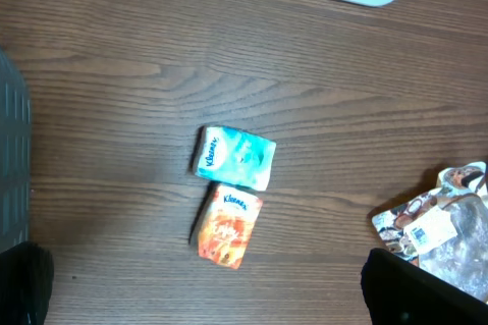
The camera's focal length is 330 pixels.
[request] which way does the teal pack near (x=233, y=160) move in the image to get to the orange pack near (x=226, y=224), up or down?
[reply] down
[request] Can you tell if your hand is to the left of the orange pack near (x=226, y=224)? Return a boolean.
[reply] true
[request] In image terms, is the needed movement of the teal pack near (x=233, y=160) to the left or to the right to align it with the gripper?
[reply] left
